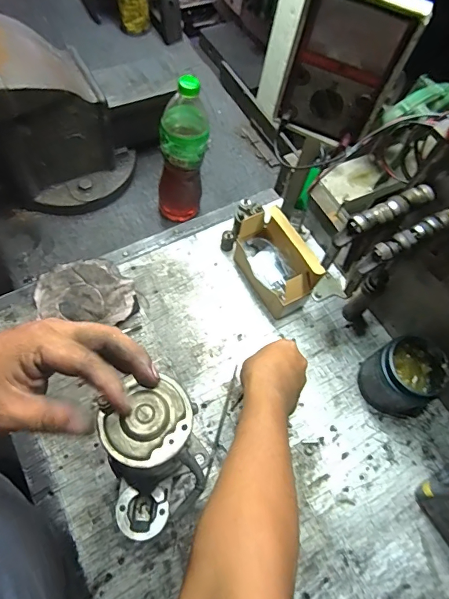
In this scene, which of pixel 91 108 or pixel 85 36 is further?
pixel 85 36

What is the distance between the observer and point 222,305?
0.694 m

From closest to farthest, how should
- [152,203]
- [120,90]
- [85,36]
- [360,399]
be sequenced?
1. [360,399]
2. [120,90]
3. [152,203]
4. [85,36]

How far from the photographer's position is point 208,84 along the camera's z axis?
3.175ft

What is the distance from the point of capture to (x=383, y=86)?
1.529 feet

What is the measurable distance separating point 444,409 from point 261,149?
0.608 metres

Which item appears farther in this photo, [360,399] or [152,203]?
[152,203]

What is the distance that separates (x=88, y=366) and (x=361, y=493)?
462 millimetres

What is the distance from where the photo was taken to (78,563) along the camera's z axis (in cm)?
51.9

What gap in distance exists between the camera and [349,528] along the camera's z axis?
0.568 meters

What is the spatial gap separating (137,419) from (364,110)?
0.431 m

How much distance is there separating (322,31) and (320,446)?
52.9 cm

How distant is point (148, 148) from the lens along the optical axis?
85.2 centimetres

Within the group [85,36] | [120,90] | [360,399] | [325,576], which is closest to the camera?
[325,576]

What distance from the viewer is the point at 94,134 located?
69.5 cm

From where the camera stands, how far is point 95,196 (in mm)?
751

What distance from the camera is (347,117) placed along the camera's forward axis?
1.681ft

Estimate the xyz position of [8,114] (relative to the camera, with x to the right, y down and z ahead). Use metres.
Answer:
(-0.296, -0.253, 0.552)

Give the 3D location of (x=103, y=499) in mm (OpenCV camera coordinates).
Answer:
(-160, 264, 551)

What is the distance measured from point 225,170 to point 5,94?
1.467 ft

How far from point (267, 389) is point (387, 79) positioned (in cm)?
37.3

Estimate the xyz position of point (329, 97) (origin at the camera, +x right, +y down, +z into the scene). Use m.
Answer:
(0.127, -0.246, 0.503)

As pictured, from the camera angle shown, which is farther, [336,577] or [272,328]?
[272,328]
